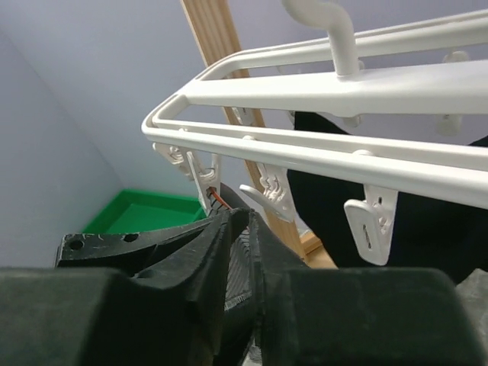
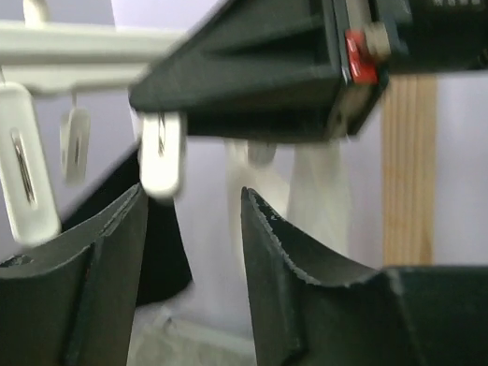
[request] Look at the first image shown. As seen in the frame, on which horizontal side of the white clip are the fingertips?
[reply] Left.
